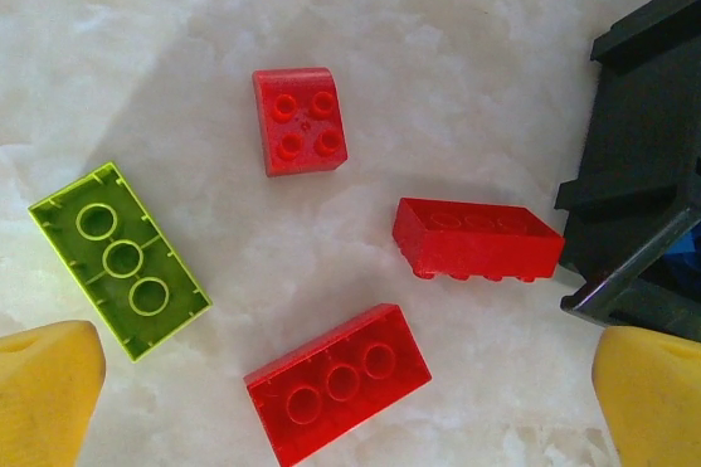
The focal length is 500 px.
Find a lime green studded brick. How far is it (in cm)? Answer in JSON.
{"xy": [120, 258], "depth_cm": 17.6}
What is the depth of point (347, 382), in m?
0.184
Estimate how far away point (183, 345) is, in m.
0.190
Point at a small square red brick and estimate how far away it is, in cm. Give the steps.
Position in the image: (300, 120)
Edge pixels: (294, 69), (308, 172)
Apparent size = √((308 - 294)² + (172 - 69)²) = 104 px
True size ≈ 4.4 cm
Distance from the camera = focal length × true size / apparent size = 500 × 4.4 / 104 = 21.2 cm
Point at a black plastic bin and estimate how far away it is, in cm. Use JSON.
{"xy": [648, 141], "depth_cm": 21.5}
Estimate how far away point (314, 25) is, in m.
0.236
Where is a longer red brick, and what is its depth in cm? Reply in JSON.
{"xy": [339, 383], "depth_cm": 18.4}
